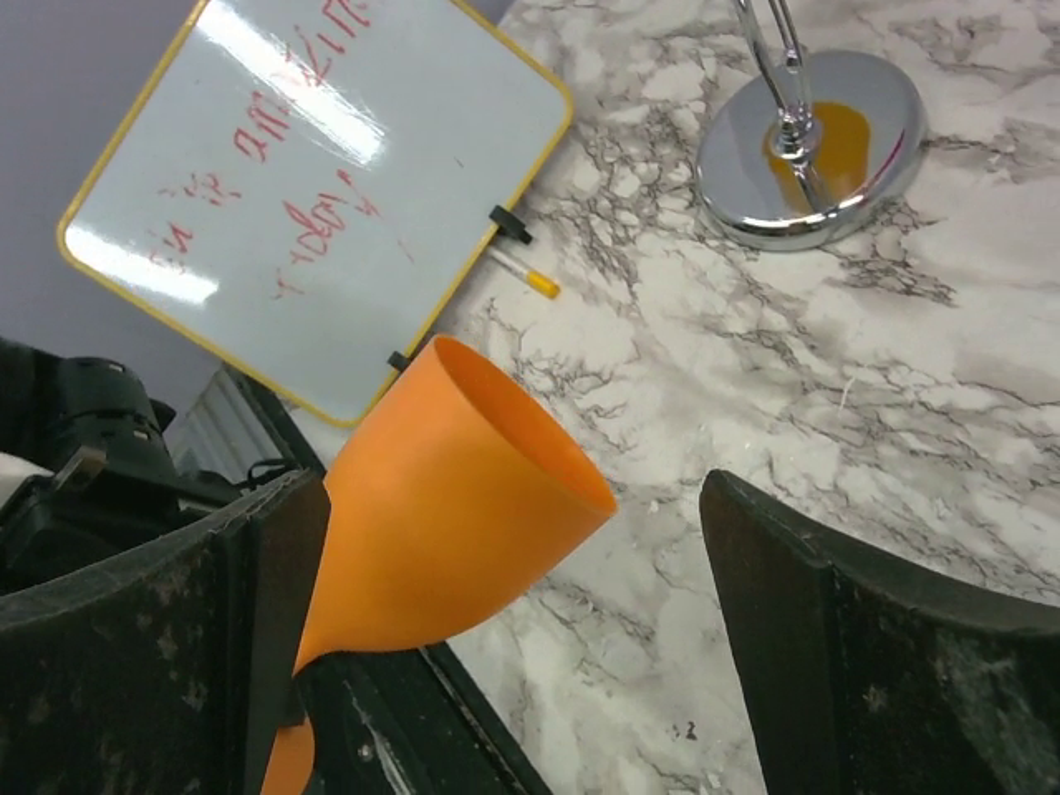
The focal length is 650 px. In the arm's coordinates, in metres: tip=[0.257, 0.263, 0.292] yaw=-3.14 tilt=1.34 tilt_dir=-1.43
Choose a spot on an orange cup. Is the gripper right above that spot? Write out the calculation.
Orange cup: at (461, 492)
Going straight down, the gripper lands at: (778, 613)
Gap right in the image ≈ -0.028 m
Gap up in the image ≈ 0.008 m
Image right, in the arm's axes = (cos(yaw), sin(yaw)) = (cos(-3.14), sin(-3.14)) = (-1.000, -0.002)
Image up, in the arm's axes = (-sin(yaw), cos(yaw)) = (0.002, -1.000)
Move = gap right × image right + gap up × image up = -0.028 × (-1.000, -0.002) + 0.008 × (0.002, -1.000) = (0.028, -0.008) m
Target = tip + move = (0.257, 0.263) + (0.028, -0.008) = (0.285, 0.255) m
Length of the move = √(0.028² + (-0.008)²) = 0.029 m
Lined up (within 0.02 m)? 0.029 ≥ 0.02, so no
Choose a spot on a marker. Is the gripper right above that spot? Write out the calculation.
Marker: at (514, 265)
Going straight down, the gripper lands at: (778, 613)
Gap right in the image ≈ -0.168 m
Gap up in the image ≈ 0.295 m
Image right, in the arm's axes = (cos(yaw), sin(yaw)) = (cos(-3.14), sin(-3.14)) = (-1.000, -0.002)
Image up, in the arm's axes = (-sin(yaw), cos(yaw)) = (0.002, -1.000)
Move = gap right × image right + gap up × image up = -0.168 × (-1.000, -0.002) + 0.295 × (0.002, -1.000) = (0.169, -0.295) m
Target = tip + move = (0.257, 0.263) + (0.169, -0.295) = (0.426, -0.032) m
Length of the move = √(0.169² + (-0.295)²) = 0.340 m
Lined up (within 0.02 m)? 0.340 ≥ 0.02, so no
